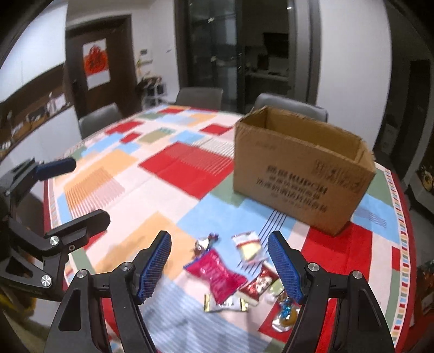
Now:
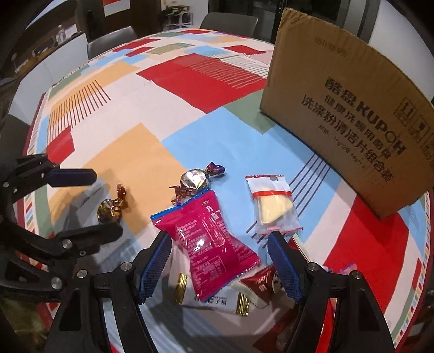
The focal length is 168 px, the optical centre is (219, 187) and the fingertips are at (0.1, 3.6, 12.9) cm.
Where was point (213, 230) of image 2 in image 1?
[219, 267]
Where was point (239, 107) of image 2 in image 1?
[220, 190]
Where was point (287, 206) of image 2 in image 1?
[257, 248]
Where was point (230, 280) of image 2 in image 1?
[233, 292]
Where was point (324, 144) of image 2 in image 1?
[277, 203]
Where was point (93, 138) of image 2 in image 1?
[122, 222]
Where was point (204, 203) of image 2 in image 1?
[211, 255]
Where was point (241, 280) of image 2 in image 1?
[240, 290]
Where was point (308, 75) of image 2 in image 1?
[256, 166]
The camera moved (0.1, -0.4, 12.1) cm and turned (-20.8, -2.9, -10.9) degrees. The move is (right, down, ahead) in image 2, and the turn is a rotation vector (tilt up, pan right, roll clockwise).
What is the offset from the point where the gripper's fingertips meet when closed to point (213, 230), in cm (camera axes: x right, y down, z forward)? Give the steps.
Match in image 1: (219, 267)
Lens distortion: too large to triangulate
Estimated depth: about 11.5 cm
Right of the camera = (x - centre x) * depth / focal length = (213 - 219) * 11.5 / 168 = -0.4 cm
Down from the camera = (y - centre y) * depth / focal length = (230 - 187) * 11.5 / 168 = 2.9 cm
From the fingertips = (right, down, depth) - fingertips = (-0.4, 2.9, 11.5) - (0.1, 3.6, 12.9) = (-0.5, -0.7, -1.4) cm
Would closing now pinch that exact spot? yes
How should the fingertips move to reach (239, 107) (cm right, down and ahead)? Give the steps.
Match in image 1: (220, 190)
Lens distortion: too large to triangulate
Estimated depth: about 21.8 cm
Right of the camera: about 2.9 cm
Down from the camera: about -11.4 cm
From the fingertips = (right, down, depth) - fingertips = (2.9, -11.4, 21.8) - (0.1, 3.6, 12.9) = (2.8, -15.0, 8.9) cm
Would closing now pinch that exact spot? no
